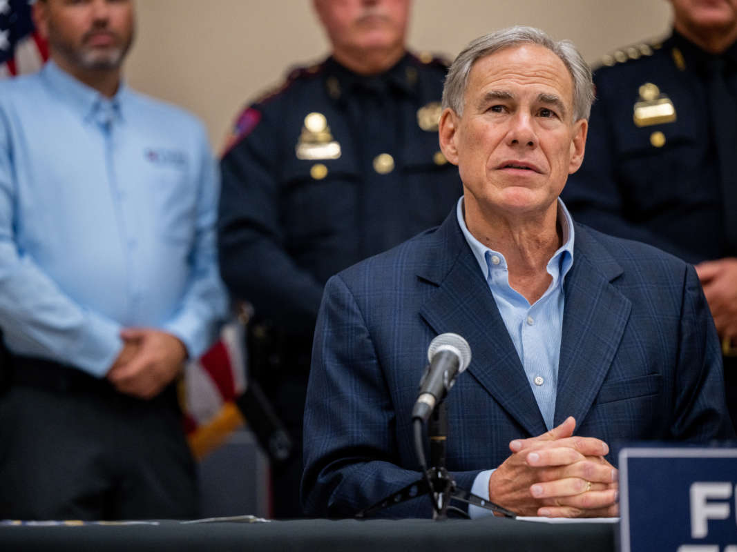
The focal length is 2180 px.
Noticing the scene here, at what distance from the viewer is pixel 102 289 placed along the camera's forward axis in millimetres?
7038

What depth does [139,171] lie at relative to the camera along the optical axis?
748 cm

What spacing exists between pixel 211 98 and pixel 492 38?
5.12 meters

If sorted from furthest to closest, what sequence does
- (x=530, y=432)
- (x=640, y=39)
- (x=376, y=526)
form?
(x=640, y=39), (x=530, y=432), (x=376, y=526)

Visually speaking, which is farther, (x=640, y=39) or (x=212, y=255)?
(x=640, y=39)

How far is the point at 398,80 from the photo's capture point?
7457 mm

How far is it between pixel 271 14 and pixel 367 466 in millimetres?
5815

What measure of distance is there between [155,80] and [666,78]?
3.54 metres

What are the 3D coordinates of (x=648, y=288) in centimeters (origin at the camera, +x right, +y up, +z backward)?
(63, -3, -490)

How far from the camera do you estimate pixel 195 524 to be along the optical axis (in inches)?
135

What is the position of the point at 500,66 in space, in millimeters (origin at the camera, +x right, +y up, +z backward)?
(297, 472, -4903)

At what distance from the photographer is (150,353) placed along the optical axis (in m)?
6.92

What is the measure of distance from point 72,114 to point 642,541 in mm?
4632

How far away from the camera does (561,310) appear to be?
490 centimetres

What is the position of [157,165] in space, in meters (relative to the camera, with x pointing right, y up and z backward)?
(-0.74, 0.39, -7.58)

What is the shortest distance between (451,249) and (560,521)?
162cm

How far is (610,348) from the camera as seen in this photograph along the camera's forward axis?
4.67m

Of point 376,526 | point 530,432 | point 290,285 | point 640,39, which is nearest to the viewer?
point 376,526

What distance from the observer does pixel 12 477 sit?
21.8 feet

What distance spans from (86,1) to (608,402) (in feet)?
11.4

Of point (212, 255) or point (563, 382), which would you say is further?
point (212, 255)

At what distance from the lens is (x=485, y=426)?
4.56 meters

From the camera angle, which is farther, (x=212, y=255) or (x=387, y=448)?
(x=212, y=255)
